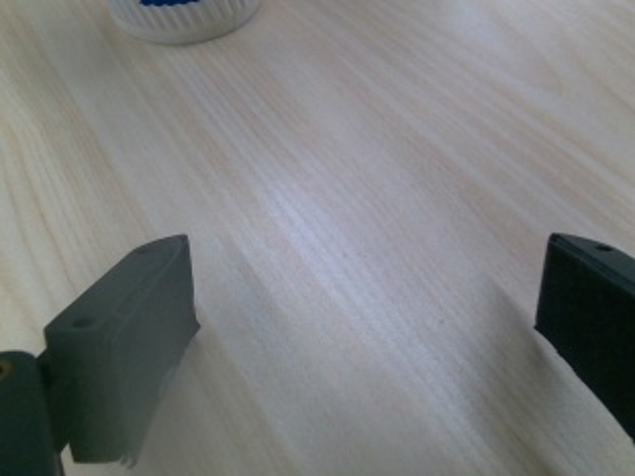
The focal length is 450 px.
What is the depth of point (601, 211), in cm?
12.4
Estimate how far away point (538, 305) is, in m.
0.100
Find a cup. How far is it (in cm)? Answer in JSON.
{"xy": [162, 13], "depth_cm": 14.0}
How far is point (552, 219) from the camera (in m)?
0.122
